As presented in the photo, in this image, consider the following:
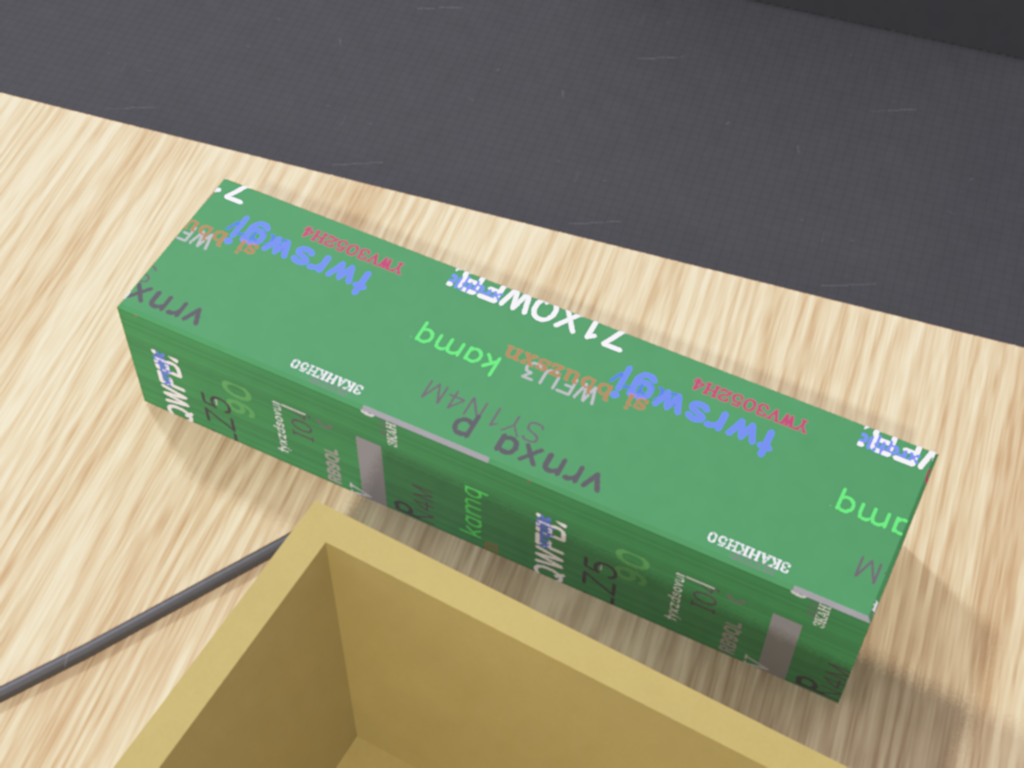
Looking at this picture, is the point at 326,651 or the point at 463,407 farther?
the point at 463,407

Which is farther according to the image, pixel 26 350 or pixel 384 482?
pixel 26 350

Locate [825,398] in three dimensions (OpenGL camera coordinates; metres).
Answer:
(0.077, -0.004, -0.393)

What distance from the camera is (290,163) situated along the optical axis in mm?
1537

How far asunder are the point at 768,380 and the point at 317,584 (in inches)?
6.21

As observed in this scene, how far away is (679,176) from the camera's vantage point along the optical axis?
153.1 centimetres

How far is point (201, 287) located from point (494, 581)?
94mm

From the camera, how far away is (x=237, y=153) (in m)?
0.44

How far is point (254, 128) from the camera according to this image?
1.56 metres

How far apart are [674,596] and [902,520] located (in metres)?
0.05

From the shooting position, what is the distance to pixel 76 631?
1.159 feet

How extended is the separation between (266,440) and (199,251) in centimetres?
4.7

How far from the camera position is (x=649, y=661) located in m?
0.35

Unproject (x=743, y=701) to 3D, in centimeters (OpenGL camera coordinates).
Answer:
(5.0, -6.8, -34.5)

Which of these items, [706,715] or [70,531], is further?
[70,531]

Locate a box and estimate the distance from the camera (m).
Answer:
[531, 432], 0.341 m

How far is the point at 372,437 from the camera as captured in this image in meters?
0.35

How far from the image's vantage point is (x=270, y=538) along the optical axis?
1.208ft
